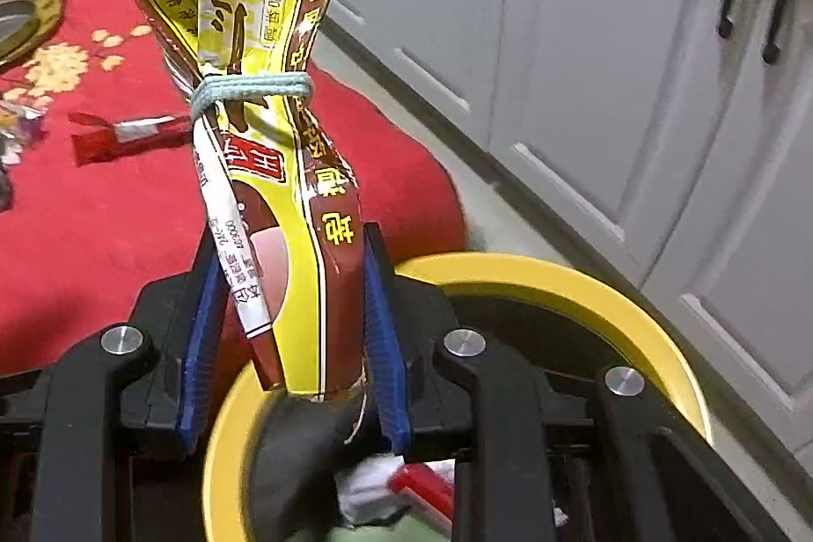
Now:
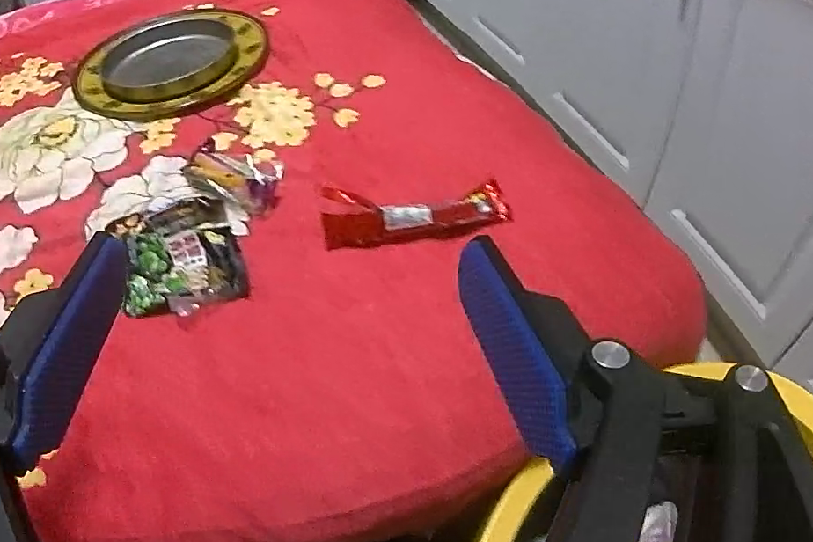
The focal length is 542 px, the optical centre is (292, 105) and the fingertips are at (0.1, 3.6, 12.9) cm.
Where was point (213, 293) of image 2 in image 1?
out of view
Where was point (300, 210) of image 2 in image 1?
[63, 140]
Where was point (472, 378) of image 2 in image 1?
[170, 255]
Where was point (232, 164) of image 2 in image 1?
[10, 107]
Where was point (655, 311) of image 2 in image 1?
[376, 194]
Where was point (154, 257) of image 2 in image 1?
out of view
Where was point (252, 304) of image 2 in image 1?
[13, 214]
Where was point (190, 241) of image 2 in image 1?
out of view
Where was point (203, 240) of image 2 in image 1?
out of view
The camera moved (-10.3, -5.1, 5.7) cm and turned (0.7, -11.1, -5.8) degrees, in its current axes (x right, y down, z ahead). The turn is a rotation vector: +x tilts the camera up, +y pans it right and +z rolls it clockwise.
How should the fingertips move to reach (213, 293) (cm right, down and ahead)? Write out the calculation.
In image 1: out of view, so can't triangulate
Estimated depth ≈ 28.8 cm
Right of the camera ≈ -4.4 cm
Down from the camera ≈ 10.5 cm
Offset = (right, down, depth) - fingertips = (-4.4, 10.5, 28.8) - (0.1, 3.6, 12.9) = (-4.5, 6.9, 15.9) cm
Is that point where the fingertips would close? no
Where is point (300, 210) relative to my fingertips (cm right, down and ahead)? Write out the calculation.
In image 1: (63, 140)
Lens distortion: too large to triangulate
Estimated depth ≈ 34.3 cm
Right of the camera ≈ 0.5 cm
Down from the camera ≈ 6.8 cm
Offset = (right, down, depth) - fingertips = (0.5, 6.8, 34.3) - (0.1, 3.6, 12.9) = (0.4, 3.2, 21.4) cm
Is that point where the fingertips would close? no
